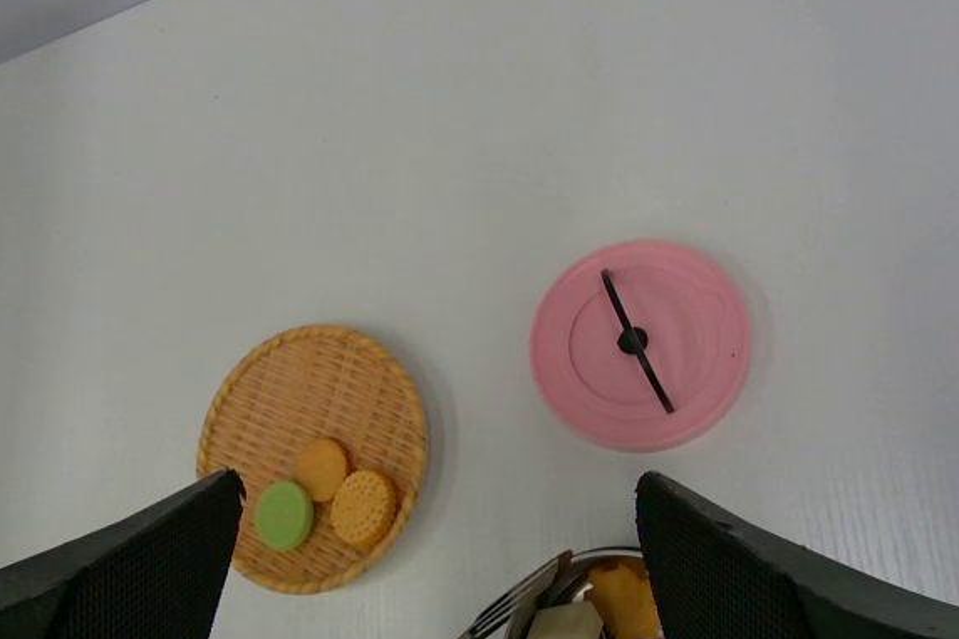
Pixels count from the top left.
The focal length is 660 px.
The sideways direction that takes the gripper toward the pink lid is right.
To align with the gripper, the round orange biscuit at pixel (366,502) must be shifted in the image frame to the right.
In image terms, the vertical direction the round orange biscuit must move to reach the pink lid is up.
